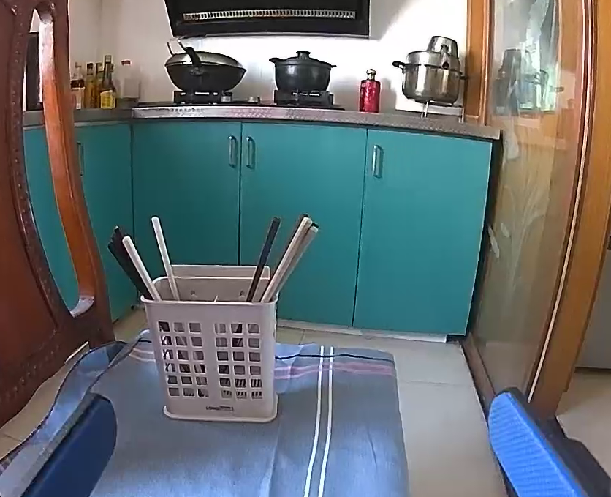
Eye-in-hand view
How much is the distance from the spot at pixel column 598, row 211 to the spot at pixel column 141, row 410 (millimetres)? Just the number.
979

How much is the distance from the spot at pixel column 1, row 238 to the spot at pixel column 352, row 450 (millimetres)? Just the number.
437

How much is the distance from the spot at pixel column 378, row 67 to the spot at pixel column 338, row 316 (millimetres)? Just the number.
1041

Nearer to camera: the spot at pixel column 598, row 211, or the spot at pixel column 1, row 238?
spot at pixel column 1, row 238

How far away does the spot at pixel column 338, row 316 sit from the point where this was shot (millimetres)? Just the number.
1586

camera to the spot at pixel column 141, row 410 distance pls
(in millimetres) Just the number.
489

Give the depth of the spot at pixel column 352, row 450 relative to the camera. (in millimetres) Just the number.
436

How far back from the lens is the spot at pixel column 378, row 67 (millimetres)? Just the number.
1776

